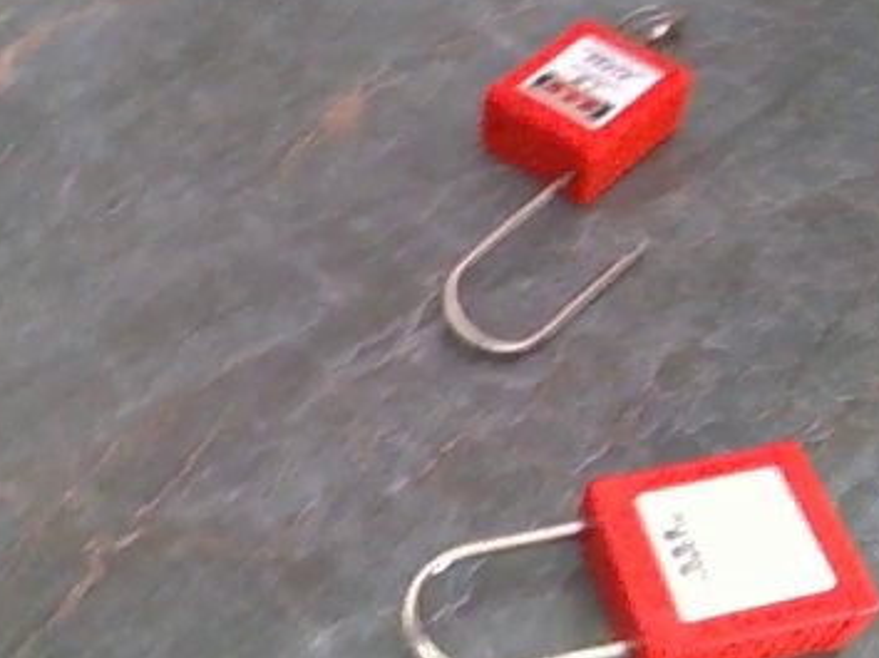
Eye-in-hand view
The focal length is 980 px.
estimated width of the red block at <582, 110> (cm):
5
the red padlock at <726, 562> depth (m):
0.18
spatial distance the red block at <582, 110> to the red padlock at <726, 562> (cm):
13
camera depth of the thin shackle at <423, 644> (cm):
18
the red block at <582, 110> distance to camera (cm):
26
